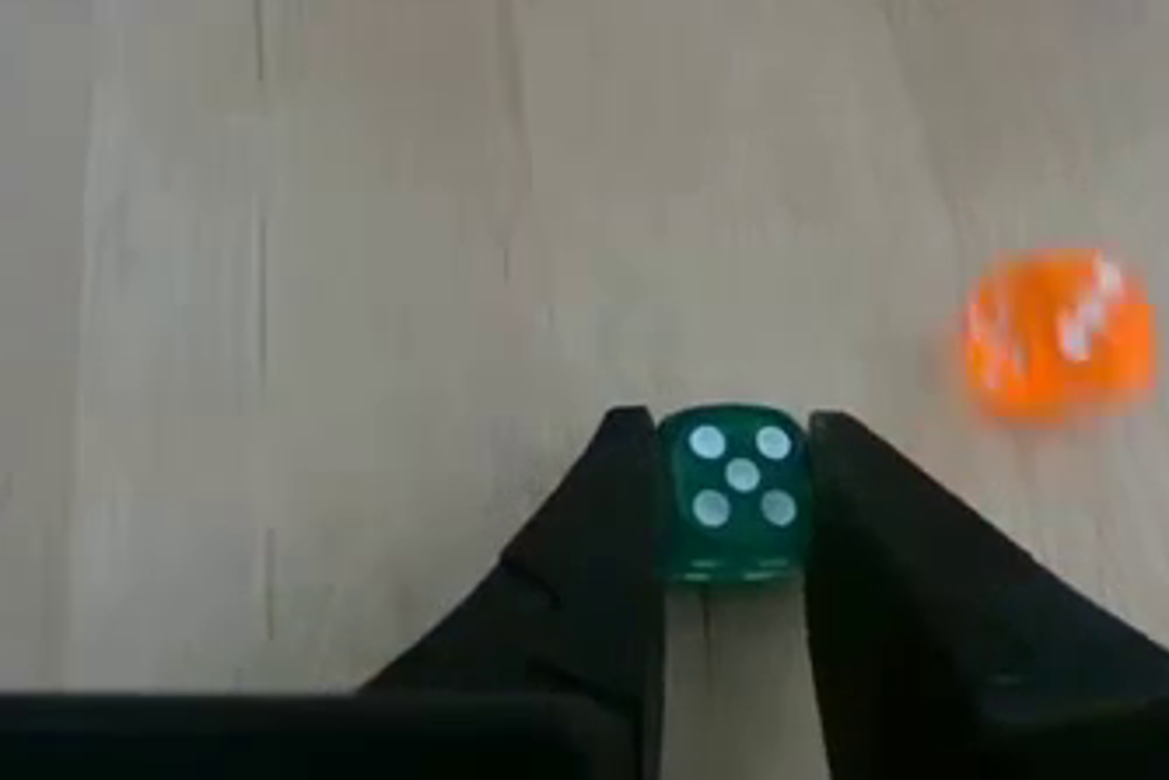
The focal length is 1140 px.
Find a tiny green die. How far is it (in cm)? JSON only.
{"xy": [733, 494], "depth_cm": 9.9}
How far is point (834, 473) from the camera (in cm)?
9.2
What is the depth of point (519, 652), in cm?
6.3
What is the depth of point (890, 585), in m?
0.073
